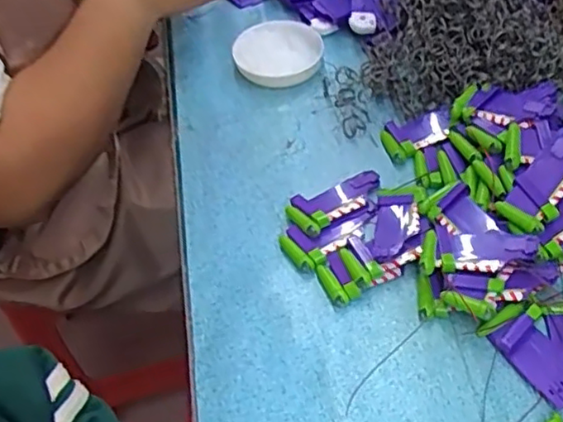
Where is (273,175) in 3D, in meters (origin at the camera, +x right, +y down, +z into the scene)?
(-0.003, -0.031, 0.600)

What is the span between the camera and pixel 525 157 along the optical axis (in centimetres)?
48.2

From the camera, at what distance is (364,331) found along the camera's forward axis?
47.5 centimetres

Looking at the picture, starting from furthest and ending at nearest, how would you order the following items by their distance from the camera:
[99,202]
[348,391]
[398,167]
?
[99,202], [398,167], [348,391]

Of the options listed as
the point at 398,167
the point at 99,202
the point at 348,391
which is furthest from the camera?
the point at 99,202

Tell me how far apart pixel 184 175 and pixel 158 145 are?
0.198 metres

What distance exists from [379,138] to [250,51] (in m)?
0.178

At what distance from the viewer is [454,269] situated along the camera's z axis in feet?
1.495

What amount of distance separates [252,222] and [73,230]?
0.292 meters

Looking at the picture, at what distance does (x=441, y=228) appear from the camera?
0.487m

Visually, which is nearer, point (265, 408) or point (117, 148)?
point (265, 408)

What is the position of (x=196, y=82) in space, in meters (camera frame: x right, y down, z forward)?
(-0.081, -0.129, 0.704)

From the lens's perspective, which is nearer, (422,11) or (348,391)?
(348,391)

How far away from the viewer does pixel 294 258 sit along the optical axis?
52.3 centimetres

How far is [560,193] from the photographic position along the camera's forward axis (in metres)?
0.459

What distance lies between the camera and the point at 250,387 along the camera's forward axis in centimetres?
45.8

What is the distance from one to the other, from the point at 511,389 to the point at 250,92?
0.414m

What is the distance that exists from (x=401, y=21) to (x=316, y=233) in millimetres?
261

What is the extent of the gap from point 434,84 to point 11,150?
1.253ft

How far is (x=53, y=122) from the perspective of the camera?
64.4cm

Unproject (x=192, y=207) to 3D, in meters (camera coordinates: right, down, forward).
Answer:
(-0.074, 0.000, 0.588)

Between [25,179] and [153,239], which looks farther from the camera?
[153,239]

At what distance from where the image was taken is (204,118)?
2.163ft
